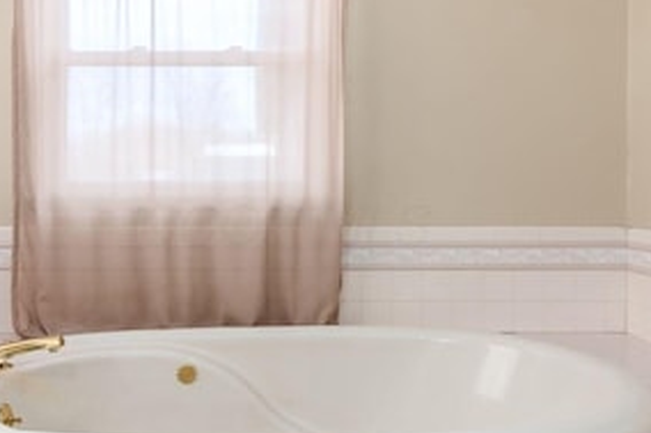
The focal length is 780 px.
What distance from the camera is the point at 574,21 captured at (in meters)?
2.82

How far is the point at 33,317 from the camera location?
102 inches

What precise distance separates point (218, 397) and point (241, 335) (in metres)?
0.20

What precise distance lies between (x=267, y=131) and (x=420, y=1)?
2.36 ft

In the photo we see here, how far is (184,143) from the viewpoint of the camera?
103 inches

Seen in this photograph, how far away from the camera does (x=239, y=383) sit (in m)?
2.31

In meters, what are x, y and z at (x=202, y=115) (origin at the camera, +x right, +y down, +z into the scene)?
(-0.42, -0.34, 2.62)

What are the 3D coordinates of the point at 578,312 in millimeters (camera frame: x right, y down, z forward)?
(899, 344, 2839)

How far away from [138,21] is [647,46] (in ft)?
5.65

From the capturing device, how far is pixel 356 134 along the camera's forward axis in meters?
2.76

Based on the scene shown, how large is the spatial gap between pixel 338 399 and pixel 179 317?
0.63 metres

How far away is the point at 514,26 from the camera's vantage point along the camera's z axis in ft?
9.18

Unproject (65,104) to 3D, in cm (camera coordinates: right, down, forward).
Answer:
(-88, -38, 259)

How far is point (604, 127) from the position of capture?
2.84m

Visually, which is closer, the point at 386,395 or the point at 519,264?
the point at 386,395

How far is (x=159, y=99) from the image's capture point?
102 inches

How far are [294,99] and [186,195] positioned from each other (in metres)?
0.49

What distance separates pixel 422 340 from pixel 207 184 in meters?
0.88

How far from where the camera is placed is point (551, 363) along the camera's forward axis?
213 centimetres
